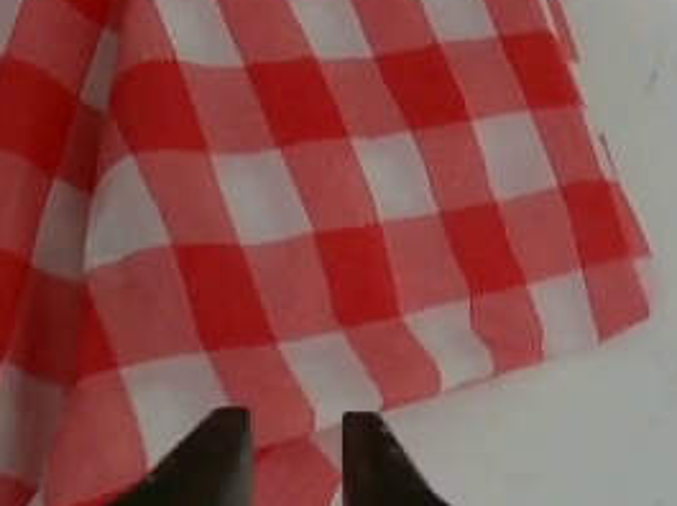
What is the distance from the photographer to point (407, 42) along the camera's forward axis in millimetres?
378

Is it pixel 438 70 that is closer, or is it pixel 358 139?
pixel 358 139

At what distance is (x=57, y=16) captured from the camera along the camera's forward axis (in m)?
0.339

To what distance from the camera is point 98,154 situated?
33.4 cm

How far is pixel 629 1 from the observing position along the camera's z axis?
18.16 inches

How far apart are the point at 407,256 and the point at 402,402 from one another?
5.2 cm

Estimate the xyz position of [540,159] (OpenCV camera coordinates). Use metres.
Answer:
(0.076, -0.035, 0.380)

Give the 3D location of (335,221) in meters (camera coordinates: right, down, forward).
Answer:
(-0.001, -0.010, 0.331)

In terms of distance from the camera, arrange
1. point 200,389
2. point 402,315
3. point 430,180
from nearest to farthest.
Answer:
point 200,389 < point 402,315 < point 430,180

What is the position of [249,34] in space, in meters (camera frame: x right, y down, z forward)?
(-0.031, -0.074, 0.349)

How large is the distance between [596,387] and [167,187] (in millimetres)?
178

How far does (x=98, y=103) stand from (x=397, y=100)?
4.13 inches

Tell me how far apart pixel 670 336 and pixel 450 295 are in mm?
103

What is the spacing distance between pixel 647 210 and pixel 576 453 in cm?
11.4

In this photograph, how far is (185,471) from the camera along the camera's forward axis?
11.4 cm

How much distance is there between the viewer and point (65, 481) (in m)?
0.245

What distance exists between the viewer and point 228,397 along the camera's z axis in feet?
0.904

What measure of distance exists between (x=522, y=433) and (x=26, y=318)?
0.173m

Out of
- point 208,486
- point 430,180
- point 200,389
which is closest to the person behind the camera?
point 208,486

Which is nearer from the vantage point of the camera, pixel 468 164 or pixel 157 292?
pixel 157 292

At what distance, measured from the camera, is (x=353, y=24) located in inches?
14.68

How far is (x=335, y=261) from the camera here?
326 mm

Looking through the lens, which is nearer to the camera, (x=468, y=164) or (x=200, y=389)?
(x=200, y=389)
